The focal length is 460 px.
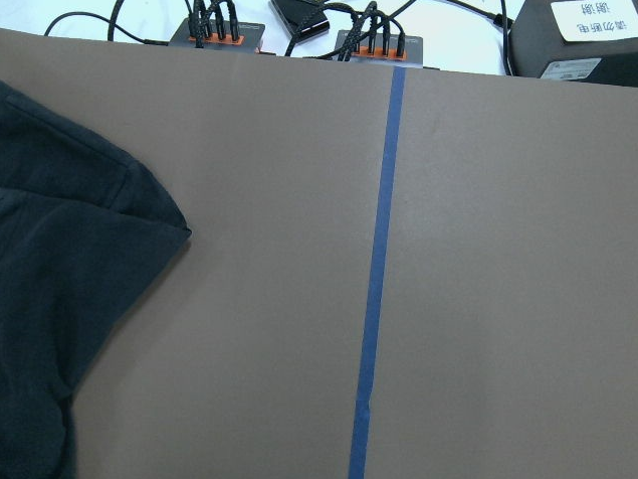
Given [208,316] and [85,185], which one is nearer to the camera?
[208,316]

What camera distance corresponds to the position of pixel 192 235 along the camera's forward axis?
0.351 m

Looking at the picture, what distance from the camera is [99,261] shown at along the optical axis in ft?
1.096

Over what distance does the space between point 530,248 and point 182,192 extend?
26.6 centimetres

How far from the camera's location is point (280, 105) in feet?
1.256

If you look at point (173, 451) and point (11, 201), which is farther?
point (11, 201)

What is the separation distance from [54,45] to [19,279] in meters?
0.215

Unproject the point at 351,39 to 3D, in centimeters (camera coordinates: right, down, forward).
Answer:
(3.0, -18.7, 43.6)

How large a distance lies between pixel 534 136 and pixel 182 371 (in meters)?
0.319

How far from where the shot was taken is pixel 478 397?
0.307 meters

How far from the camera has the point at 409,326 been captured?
0.323 metres

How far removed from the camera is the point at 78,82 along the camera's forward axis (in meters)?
0.397

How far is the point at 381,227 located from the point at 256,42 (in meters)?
0.275

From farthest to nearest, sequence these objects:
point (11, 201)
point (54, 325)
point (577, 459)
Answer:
point (11, 201), point (54, 325), point (577, 459)

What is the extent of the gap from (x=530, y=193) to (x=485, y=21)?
0.930 feet

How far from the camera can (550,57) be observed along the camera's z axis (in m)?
0.439

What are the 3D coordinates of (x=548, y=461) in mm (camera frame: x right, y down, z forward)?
(145, 141, 294)

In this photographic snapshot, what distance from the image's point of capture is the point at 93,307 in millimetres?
324

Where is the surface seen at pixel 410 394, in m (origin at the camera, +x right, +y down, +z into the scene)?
(0.061, 0.103, 0.309)

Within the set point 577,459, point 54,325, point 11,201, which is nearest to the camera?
point 577,459

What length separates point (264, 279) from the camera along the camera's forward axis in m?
0.337

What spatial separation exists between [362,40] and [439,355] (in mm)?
336

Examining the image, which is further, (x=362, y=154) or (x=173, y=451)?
(x=362, y=154)
